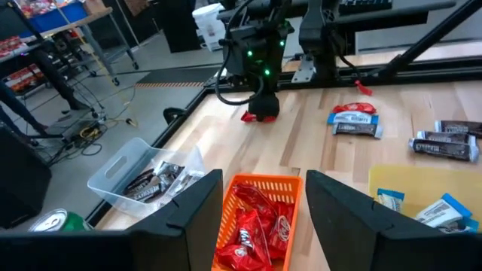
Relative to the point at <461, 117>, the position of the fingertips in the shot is lower.
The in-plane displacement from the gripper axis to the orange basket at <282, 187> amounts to 5 centimeters right and 15 centimeters down.
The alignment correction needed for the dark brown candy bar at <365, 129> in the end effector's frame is 22 centimeters right and 9 centimeters down.
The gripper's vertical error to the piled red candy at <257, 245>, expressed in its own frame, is 19 centimeters down.
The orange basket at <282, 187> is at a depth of 38 centimeters.
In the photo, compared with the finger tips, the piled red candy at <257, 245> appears lower.
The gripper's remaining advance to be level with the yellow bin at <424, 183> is 18 centimeters.
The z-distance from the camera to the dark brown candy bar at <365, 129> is 46 centimeters.
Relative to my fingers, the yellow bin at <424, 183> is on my right.
